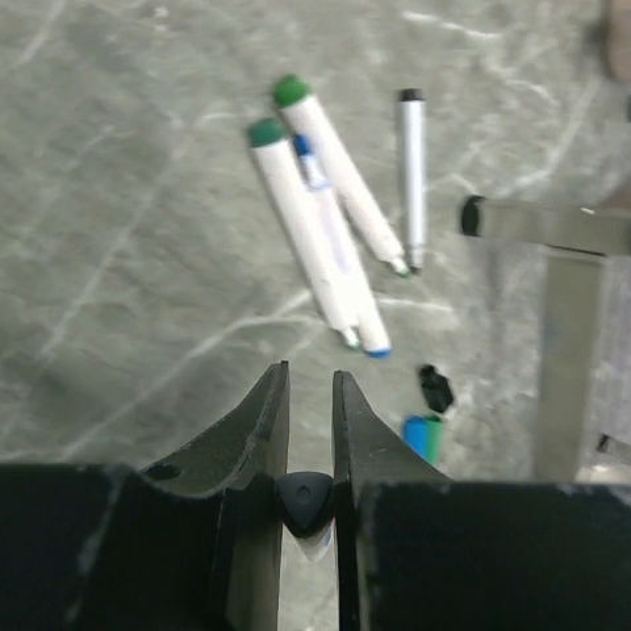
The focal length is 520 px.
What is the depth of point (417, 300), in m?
0.278
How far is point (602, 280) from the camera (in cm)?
25.1
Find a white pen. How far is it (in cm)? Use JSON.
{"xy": [412, 101], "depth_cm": 22.7}
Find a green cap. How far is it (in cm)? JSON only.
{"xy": [289, 91], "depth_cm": 18.1}
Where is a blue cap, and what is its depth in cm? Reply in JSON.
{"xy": [301, 143], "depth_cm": 19.3}
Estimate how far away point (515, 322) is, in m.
0.372
